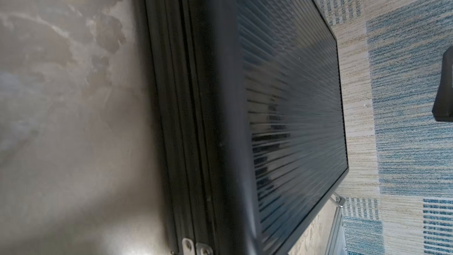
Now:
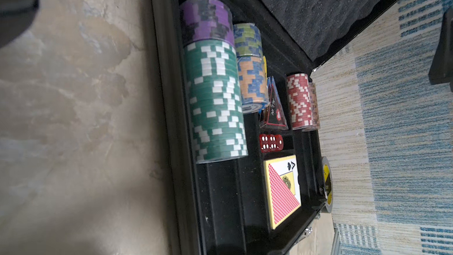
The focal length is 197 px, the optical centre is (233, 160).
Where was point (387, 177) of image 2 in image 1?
[393, 149]
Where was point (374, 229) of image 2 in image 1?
[377, 202]
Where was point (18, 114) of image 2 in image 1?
[12, 47]
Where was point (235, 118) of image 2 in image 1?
moved
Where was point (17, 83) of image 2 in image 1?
[8, 15]
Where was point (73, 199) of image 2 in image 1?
[75, 141]
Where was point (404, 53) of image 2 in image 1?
[420, 13]
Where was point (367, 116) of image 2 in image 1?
[376, 85]
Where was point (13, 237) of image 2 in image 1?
[19, 171]
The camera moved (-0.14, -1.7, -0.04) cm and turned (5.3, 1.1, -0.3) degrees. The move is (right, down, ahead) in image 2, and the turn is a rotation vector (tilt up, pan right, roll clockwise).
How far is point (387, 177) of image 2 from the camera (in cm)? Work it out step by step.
Same point in image 1: (393, 149)
Lens distortion: small
Without the rotation = (393, 149) rotated by (-5.3, -1.1, 0.3) degrees = (387, 168)
Shift in y = 168 - 177 = -9 px, too small to triangulate
Depth: about 48.1 cm
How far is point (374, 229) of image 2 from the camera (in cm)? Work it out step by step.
Same point in image 1: (377, 202)
Lens distortion: small
Without the rotation = (377, 202) rotated by (-5.3, -1.1, 0.3) degrees = (374, 222)
Shift in y = 222 - 229 = -7 px, too small to triangulate
Depth: about 53.4 cm
